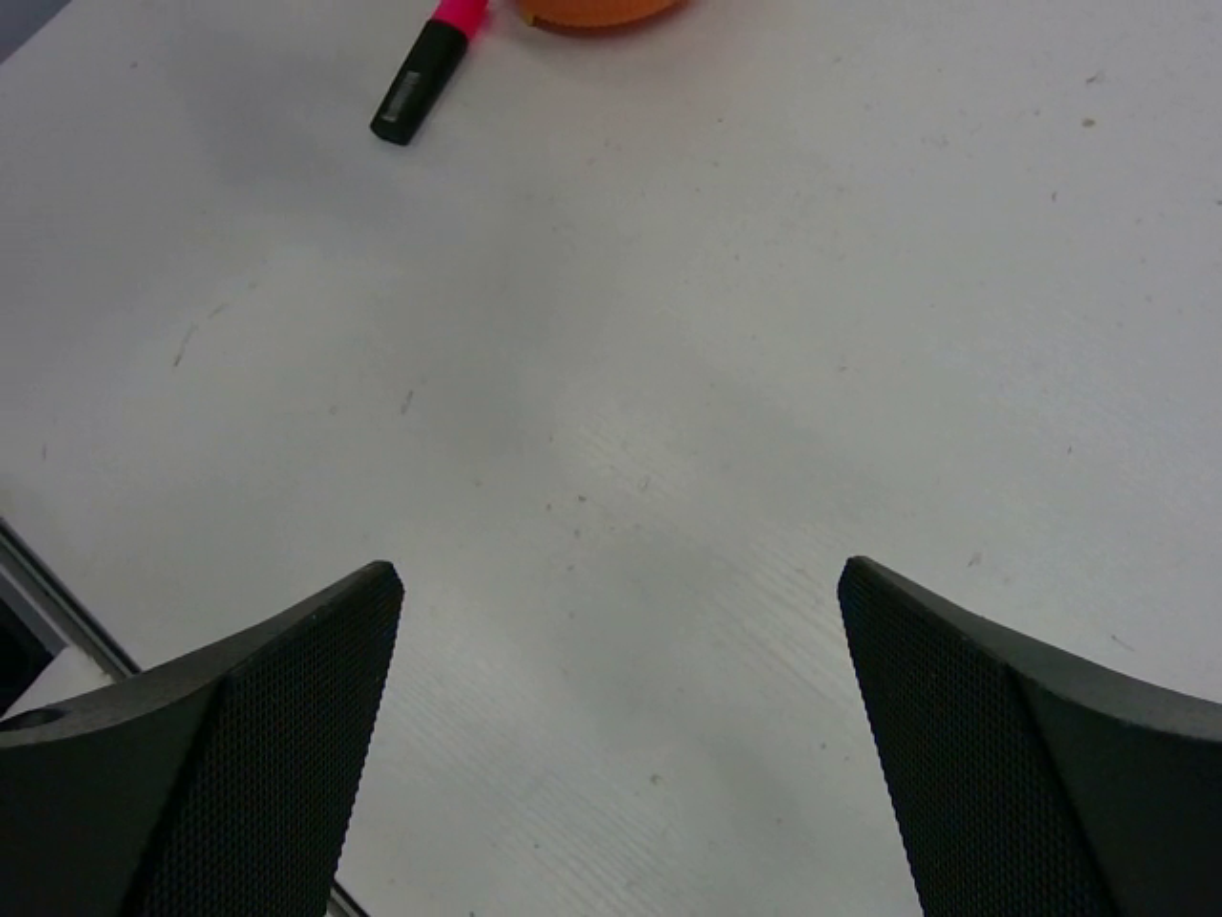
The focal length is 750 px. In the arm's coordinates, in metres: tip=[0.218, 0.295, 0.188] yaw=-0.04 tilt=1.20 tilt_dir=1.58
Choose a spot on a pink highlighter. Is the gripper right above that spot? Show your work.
Pink highlighter: pixel (447, 33)
Going straight down, the gripper lands at: (682, 645)
Gap right in the picture ~ -0.121 m
Gap up in the picture ~ 0.331 m
Picture right, in the arm's axes = (cos(yaw), sin(yaw)) = (cos(-0.04), sin(-0.04)) = (0.999, -0.040)
Picture up, in the arm's axes = (-sin(yaw), cos(yaw)) = (0.040, 0.999)
Move = gap right * picture right + gap up * picture up = -0.121 * (0.999, -0.040) + 0.331 * (0.040, 0.999) = (-0.108, 0.336) m
Goal = tip + move = (0.218, 0.295) + (-0.108, 0.336) = (0.110, 0.631) m
Distance to move = sqrt((-0.108)**2 + 0.336**2) = 0.353 m
Lined up (within 0.02 m)? 0.353 >= 0.02, so no
